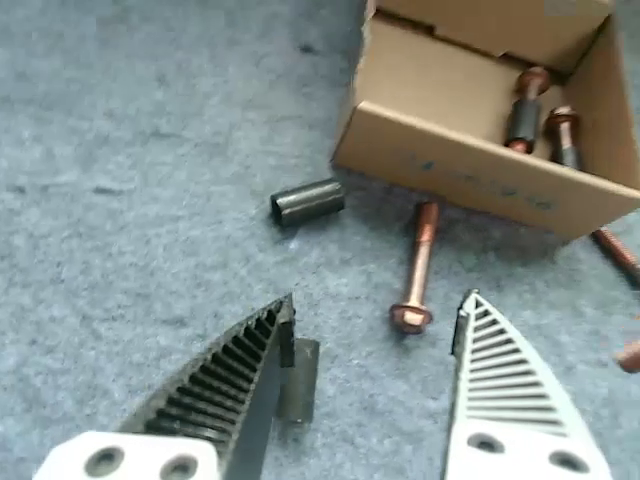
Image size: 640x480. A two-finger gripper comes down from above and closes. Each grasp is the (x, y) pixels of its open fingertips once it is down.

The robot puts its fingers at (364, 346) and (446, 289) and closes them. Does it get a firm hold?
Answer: No

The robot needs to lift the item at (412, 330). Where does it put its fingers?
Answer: [[399, 356], [411, 291]]

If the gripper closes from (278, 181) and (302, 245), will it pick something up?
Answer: Yes

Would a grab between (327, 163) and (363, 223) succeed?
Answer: No

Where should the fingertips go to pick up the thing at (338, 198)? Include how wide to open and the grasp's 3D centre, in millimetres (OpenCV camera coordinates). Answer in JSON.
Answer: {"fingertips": [[279, 179], [314, 243]], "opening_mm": 39, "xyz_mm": [-12, -15, 228]}

